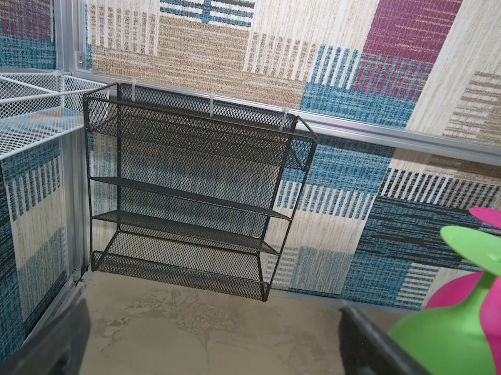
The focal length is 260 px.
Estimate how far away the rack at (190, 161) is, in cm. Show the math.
Actual size ≈ 45.6 cm
Opposite edges: (87, 172), (295, 210)
Size in pixels = √((295 − 87)² + (210 − 172)²) = 211 px
Depth = focal length × actual size ÷ size in pixels = 260 × 45.6 ÷ 211 = 56.2 cm
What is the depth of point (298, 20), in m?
0.441
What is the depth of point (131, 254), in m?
0.557
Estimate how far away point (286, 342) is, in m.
0.495
